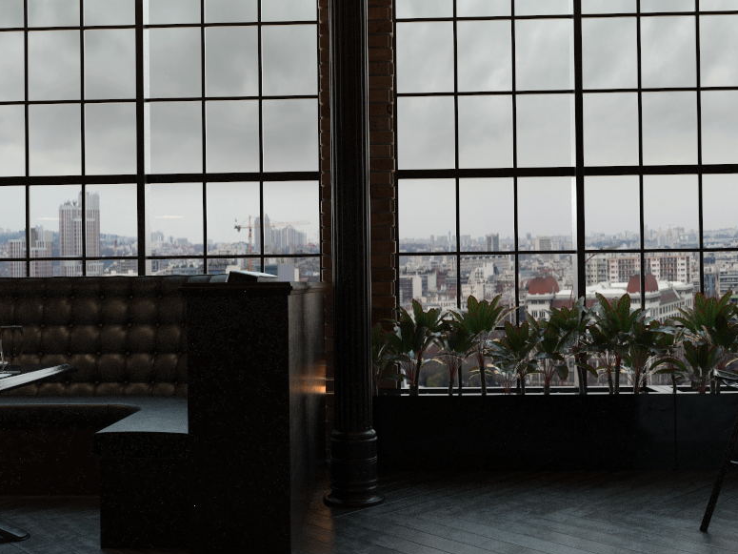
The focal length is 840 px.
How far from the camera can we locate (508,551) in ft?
11.8

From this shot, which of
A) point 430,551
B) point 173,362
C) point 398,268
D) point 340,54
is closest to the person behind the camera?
point 430,551

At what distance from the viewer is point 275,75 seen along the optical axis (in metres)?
5.73

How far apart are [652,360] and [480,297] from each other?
4.00ft

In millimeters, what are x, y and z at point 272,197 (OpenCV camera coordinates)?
(-654, -537, 5727)

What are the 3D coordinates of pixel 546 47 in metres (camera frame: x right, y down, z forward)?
(1.19, -1.54, 5.69)

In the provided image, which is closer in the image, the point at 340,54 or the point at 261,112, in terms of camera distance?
the point at 340,54

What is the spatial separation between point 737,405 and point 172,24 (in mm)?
4378

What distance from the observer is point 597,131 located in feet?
18.6

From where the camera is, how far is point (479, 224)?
224 inches

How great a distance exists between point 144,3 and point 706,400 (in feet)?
14.5

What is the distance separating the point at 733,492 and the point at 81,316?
386 centimetres

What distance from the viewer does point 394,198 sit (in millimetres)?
5621

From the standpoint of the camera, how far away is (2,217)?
5.77 meters

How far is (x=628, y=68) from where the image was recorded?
18.6 feet

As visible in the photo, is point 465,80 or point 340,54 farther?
point 465,80

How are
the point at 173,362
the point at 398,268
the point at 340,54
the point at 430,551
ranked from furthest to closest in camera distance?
the point at 398,268 > the point at 173,362 > the point at 340,54 > the point at 430,551

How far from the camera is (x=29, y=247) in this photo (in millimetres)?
5765

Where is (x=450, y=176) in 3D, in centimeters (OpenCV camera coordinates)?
(55, -67, 568)

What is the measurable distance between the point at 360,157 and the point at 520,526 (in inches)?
78.2

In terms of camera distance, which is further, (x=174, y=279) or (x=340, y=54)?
(x=174, y=279)

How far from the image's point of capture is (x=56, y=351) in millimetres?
5110

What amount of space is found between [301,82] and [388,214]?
3.62 feet
